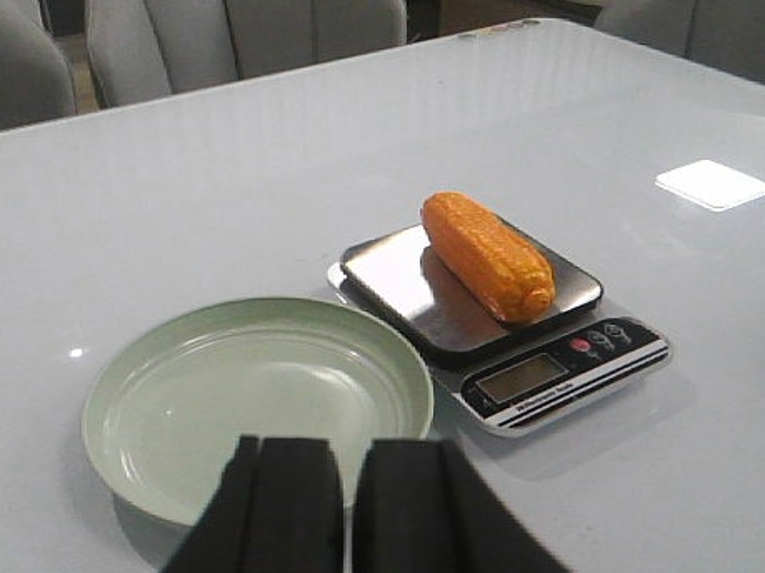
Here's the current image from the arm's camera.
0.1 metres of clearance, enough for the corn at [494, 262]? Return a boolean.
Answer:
True
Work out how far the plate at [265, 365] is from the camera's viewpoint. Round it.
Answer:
Approx. 0.52 metres.
